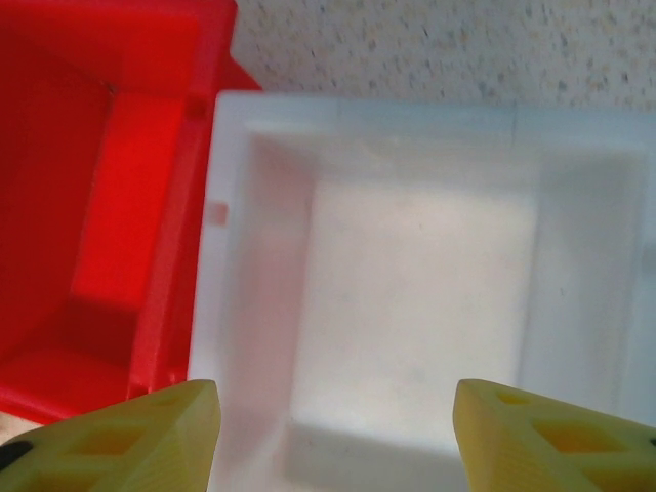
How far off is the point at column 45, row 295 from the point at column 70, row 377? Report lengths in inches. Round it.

2 inches

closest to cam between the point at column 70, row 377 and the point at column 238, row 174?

the point at column 238, row 174

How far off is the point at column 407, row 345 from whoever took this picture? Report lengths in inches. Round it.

7 inches

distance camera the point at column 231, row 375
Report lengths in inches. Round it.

5 inches

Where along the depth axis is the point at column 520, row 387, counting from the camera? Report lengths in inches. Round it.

7 inches

